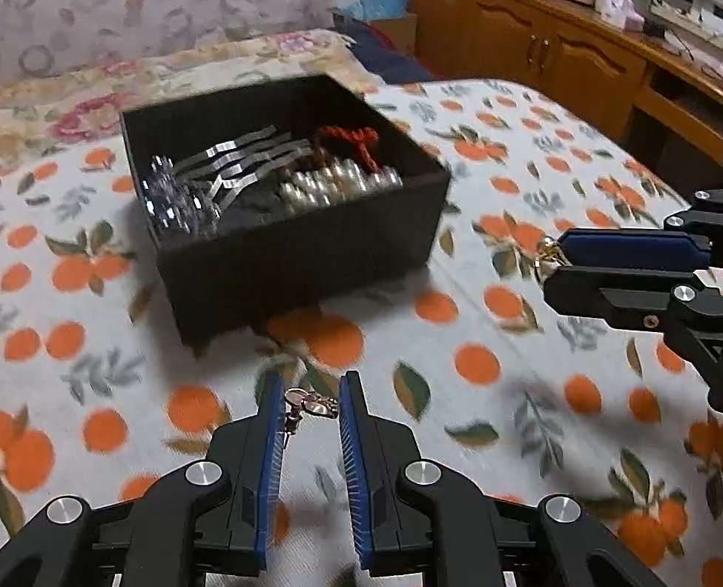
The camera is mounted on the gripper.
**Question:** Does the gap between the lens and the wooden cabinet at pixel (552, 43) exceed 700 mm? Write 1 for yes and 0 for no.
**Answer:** 1

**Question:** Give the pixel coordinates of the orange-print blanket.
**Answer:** (18, 362)

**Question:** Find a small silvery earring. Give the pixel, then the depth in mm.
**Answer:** (307, 408), 130 mm

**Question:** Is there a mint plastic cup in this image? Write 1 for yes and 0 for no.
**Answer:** 0

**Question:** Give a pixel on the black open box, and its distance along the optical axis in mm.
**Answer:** (299, 243), 175 mm

